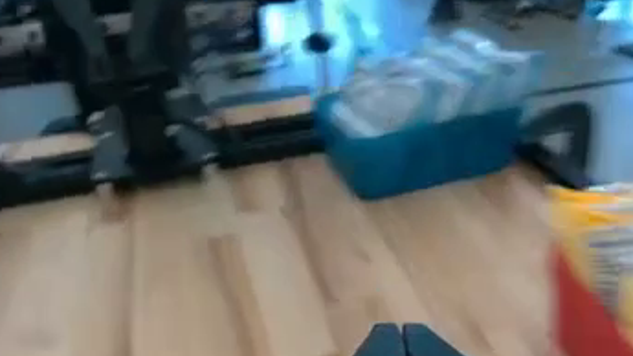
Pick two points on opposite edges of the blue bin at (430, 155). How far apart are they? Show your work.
Physical size ≈ 18.7 cm
Edges: (326, 146), (513, 157)
Size in pixels = √((513 - 326)² + (157 - 146)²) = 187 px
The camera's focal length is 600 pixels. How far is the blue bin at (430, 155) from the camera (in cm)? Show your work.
Distance = focal length × physical size / size in pixels = 600 × 18.7 / 187 = 60.0 cm
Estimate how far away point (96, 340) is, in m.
0.42
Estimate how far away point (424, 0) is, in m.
4.26
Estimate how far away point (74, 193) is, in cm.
61.1
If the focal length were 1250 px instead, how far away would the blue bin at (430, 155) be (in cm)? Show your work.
Distance = focal length × physical size / size in pixels = 1250 × 18.7 / 187 = 125.0 cm
